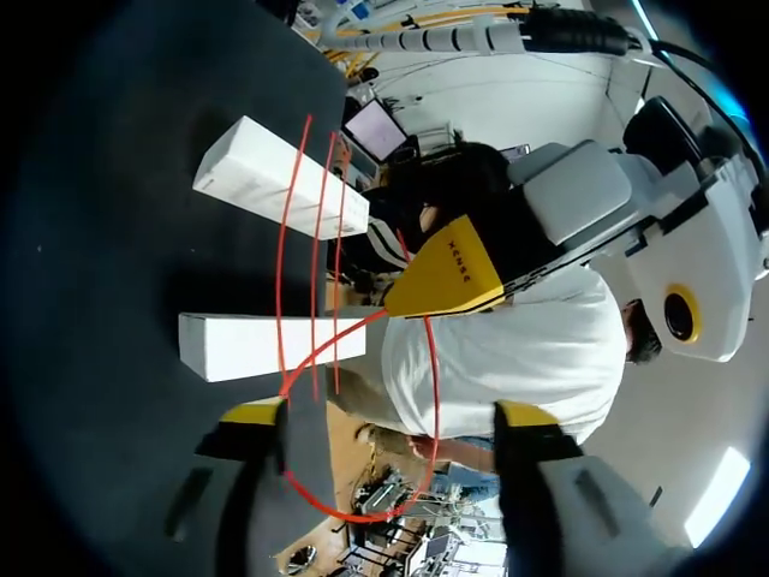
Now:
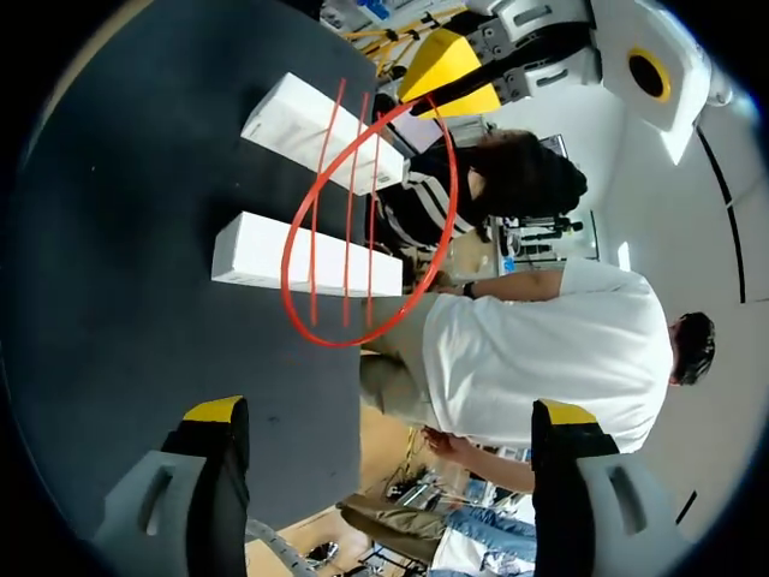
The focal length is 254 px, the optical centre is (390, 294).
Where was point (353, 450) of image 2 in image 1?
[327, 480]
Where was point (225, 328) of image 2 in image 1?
[202, 403]
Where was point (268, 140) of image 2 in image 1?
[223, 193]
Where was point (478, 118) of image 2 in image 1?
[446, 124]
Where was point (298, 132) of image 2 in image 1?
[257, 189]
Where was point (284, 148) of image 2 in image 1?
[240, 201]
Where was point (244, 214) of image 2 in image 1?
[208, 320]
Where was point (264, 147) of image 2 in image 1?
[219, 199]
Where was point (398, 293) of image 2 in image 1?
[363, 352]
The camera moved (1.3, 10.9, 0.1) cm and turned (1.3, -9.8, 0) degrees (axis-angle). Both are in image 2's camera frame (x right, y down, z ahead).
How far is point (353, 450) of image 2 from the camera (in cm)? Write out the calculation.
Same point in image 1: (327, 480)
Lens distortion: too large to triangulate
Depth ≈ 46.9 cm
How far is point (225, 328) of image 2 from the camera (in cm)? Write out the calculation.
Same point in image 1: (202, 403)
Lens distortion: too large to triangulate
Depth ≈ 28.8 cm
